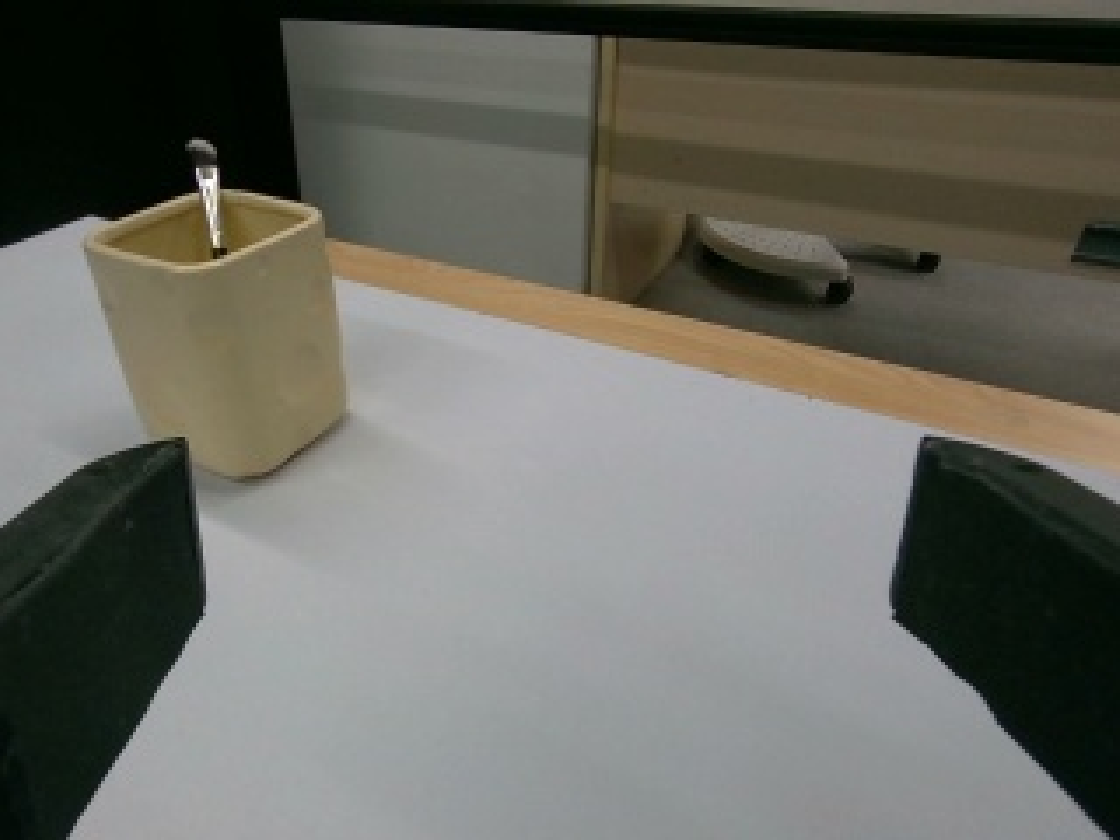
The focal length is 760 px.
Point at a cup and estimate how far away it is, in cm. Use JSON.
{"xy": [222, 323], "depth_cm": 30.0}
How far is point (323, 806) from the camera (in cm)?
22.4
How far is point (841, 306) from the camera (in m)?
1.80
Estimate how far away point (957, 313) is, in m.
1.76
